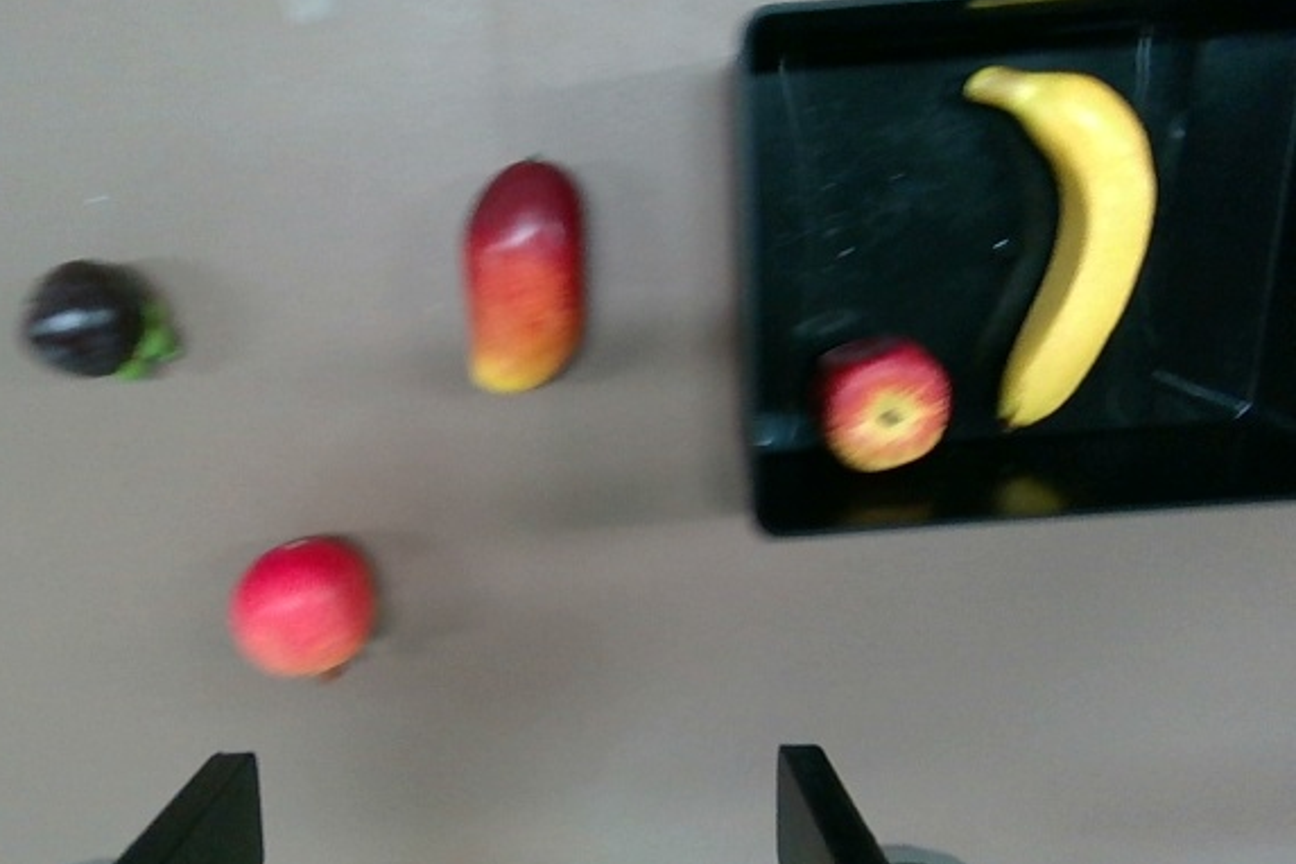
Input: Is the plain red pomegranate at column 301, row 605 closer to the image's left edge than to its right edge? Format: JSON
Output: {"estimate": "yes"}
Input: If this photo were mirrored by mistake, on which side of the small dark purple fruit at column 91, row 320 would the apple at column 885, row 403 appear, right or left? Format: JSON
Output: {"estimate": "left"}
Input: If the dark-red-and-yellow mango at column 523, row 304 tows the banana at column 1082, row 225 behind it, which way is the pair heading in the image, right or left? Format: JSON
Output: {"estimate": "left"}
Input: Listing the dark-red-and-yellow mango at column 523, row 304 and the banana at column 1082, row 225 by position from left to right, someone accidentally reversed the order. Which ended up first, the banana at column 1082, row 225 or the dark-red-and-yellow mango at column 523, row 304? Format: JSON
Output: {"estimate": "the banana"}
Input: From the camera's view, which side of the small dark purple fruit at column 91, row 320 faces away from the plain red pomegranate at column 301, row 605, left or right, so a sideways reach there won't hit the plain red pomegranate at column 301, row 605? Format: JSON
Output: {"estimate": "left"}
